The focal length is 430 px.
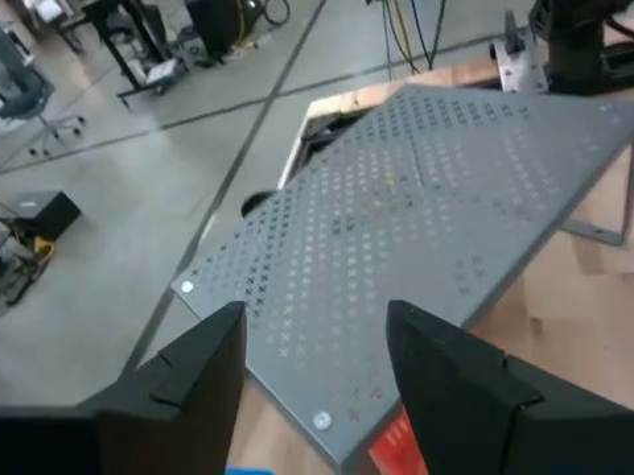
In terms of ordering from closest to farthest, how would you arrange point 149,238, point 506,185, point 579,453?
point 579,453
point 506,185
point 149,238

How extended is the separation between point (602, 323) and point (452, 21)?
3.16 metres

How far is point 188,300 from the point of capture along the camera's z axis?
0.32 m

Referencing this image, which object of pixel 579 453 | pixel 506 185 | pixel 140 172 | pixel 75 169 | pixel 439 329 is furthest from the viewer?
pixel 75 169

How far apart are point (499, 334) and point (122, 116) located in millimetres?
4571

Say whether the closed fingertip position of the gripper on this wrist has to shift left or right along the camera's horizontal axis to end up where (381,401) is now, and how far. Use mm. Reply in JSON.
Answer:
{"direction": "right", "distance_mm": 32}

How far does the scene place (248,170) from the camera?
2.55 meters

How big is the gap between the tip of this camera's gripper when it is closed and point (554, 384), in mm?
55

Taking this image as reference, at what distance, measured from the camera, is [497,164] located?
309 millimetres

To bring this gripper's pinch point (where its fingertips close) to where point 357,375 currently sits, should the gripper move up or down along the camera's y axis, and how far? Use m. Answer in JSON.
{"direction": "down", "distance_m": 0.054}

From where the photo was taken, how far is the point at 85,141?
13.469ft

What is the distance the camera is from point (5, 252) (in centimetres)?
292.5

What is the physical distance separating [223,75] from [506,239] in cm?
407.5

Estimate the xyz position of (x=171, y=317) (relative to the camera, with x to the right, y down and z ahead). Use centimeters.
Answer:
(-66.7, 36.5, 189.3)

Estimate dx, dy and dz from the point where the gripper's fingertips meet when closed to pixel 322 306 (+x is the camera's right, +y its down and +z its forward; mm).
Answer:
(3, 24, 162)

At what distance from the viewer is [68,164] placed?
382.4 cm

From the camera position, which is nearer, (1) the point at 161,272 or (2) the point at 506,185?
(2) the point at 506,185

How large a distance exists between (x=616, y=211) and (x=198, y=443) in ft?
1.50

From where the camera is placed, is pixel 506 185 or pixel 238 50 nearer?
pixel 506 185

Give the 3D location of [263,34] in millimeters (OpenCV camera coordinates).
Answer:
(-553, -2063, 4326)

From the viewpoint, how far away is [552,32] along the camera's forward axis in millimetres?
511

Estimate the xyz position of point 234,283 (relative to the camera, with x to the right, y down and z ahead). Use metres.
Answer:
(-0.062, 0.034, 0.315)

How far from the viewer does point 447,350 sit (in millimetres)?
80

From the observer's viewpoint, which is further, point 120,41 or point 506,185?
point 120,41

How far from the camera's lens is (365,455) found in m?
0.21

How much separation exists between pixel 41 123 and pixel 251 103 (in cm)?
321.4

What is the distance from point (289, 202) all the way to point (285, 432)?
199 millimetres
